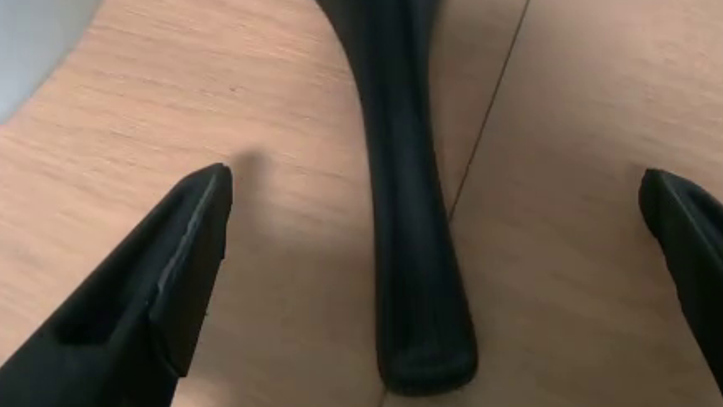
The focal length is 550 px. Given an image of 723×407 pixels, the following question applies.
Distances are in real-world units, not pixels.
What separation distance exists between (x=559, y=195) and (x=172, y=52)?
0.130 m

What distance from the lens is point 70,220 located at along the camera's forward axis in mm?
170

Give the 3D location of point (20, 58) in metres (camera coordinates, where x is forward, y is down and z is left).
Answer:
(0.166, -0.043, 0.100)

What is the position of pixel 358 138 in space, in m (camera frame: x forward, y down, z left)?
(0.164, -0.020, 0.001)

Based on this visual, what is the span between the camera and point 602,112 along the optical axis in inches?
6.01

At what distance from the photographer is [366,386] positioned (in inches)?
5.58

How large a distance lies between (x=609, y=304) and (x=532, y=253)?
0.079 feet

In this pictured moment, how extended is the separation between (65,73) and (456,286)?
0.143 m

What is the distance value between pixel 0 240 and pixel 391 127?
0.400ft

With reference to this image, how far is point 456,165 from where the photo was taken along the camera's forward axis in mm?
156

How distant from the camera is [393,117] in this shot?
14.8 centimetres

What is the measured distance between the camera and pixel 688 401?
0.131 metres

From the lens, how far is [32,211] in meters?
0.172

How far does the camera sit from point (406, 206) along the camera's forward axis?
14.2cm

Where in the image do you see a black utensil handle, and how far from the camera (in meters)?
[401,148], 0.146 meters
